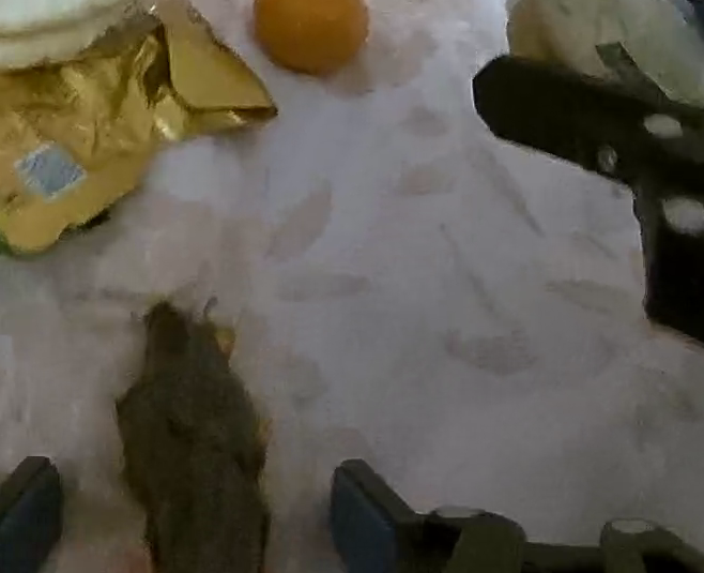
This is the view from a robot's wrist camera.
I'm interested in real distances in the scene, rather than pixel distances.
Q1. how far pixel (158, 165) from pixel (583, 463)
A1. 13.5 centimeters.

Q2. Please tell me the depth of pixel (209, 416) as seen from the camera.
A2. 16.9 centimeters.

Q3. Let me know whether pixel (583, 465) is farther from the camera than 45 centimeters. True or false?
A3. False.

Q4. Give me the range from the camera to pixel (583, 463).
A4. 19.7 centimeters.

